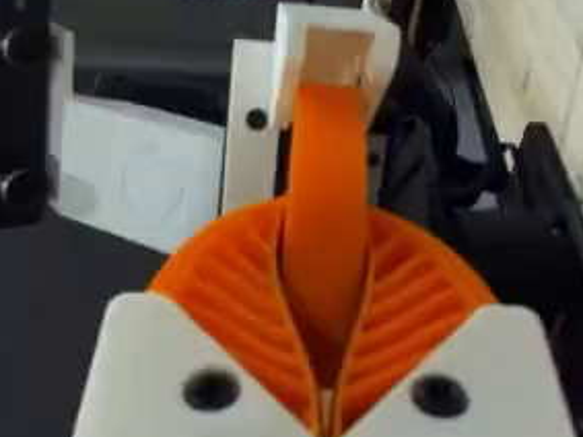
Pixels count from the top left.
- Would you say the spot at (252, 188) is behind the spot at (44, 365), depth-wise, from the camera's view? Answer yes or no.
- No.
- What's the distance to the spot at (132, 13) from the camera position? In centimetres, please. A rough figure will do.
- The camera is 367 centimetres from the spot at (132, 13).
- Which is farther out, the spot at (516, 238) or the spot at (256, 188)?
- The spot at (516, 238).
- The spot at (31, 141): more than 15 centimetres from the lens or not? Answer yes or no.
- Yes.
